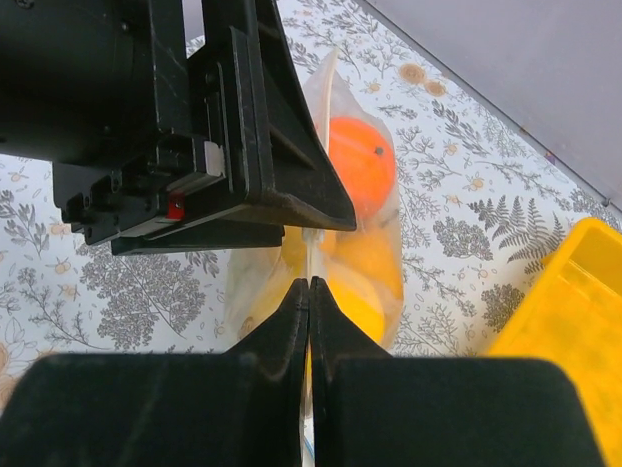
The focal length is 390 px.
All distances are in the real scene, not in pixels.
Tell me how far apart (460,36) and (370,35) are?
0.428ft

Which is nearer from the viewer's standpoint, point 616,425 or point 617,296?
point 616,425

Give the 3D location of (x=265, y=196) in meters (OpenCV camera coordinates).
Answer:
(-0.012, -0.010, 0.108)

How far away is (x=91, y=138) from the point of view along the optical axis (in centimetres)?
11.0

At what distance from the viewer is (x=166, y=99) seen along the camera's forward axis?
0.100 metres

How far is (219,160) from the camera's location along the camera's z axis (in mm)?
103

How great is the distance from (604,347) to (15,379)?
587 millimetres

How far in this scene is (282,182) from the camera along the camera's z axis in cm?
13.9

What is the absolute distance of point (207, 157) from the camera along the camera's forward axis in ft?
0.329

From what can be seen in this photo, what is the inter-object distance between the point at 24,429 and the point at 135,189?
3.61 inches

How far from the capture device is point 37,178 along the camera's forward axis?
450 mm

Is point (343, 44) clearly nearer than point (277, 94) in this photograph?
No

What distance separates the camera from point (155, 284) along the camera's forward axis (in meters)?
0.407

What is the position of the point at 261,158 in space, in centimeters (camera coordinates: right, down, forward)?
(-1.4, -2.1, 10.8)

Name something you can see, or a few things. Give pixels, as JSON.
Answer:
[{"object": "orange fruit", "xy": [365, 163]}]

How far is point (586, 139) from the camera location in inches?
19.50

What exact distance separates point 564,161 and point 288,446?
1.974 ft

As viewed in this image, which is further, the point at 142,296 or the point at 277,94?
the point at 142,296
